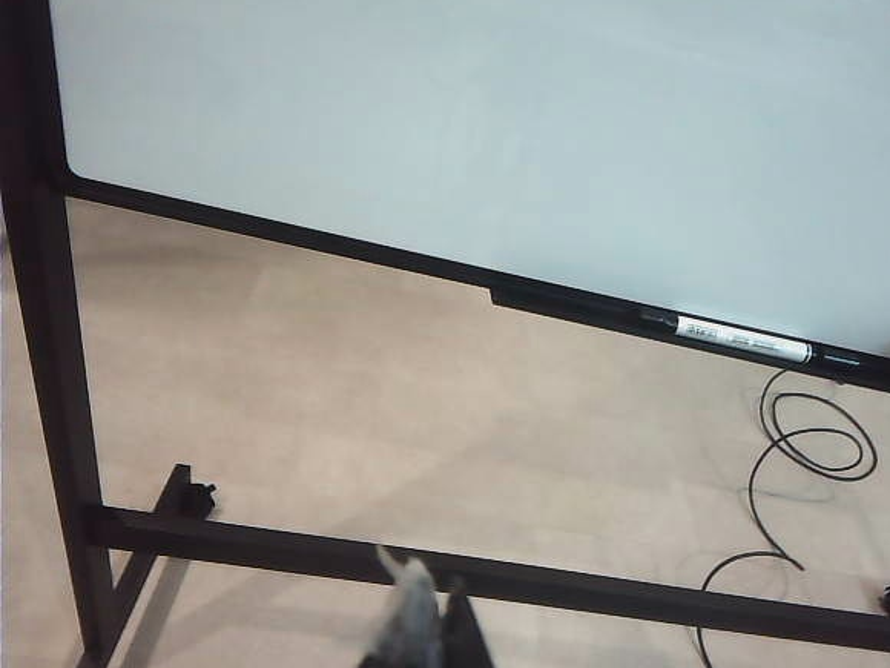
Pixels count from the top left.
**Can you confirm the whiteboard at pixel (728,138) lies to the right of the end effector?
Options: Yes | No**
Yes

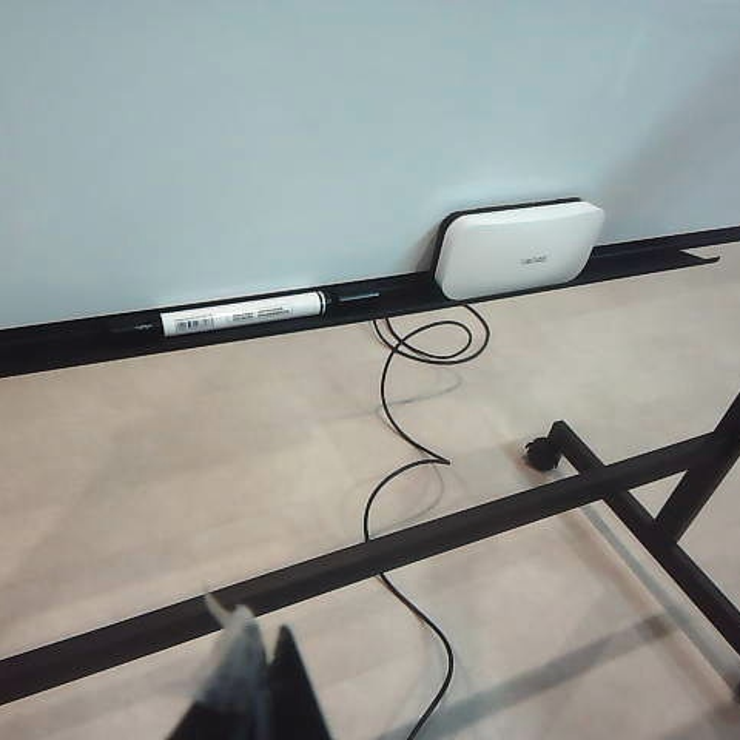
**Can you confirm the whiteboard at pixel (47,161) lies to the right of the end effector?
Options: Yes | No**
No

